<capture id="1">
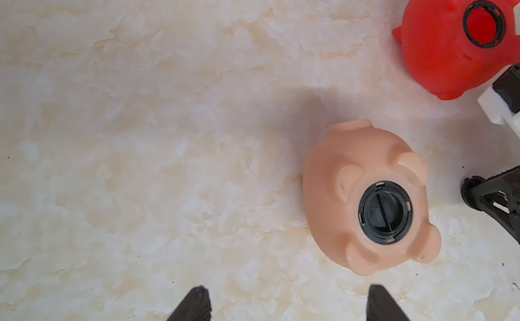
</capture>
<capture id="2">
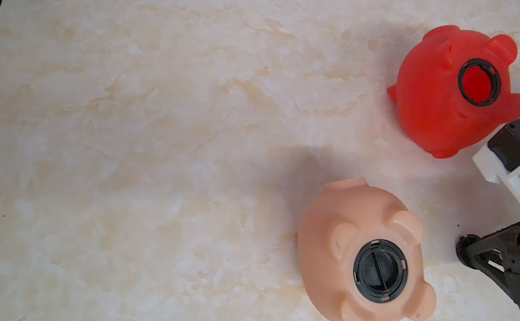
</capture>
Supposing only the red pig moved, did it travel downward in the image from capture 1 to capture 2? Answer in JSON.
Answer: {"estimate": "yes"}
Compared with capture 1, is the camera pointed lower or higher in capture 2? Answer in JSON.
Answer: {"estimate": "higher"}
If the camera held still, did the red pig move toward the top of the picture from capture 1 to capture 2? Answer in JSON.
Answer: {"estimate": "no"}
